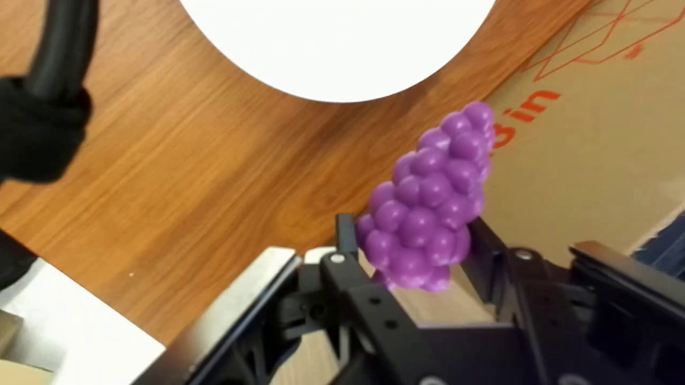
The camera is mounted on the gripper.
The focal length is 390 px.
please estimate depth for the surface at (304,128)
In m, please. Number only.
0.310
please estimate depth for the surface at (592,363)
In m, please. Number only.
0.073
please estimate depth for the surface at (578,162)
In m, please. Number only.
0.244
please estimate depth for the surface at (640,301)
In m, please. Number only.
0.102
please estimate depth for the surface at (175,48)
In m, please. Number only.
0.279
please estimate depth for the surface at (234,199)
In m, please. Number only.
0.317
